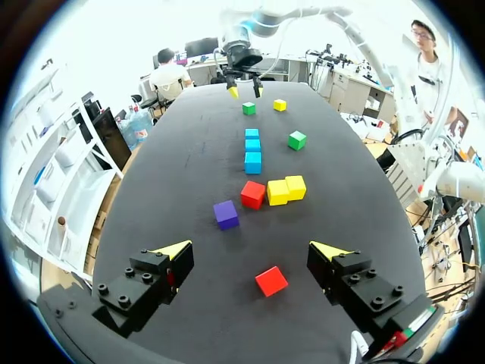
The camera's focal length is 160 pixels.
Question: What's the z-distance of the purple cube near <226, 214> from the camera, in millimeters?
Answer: 226 millimeters

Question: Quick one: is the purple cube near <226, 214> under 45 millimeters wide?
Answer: Yes

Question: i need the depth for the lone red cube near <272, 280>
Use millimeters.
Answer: 166 millimeters

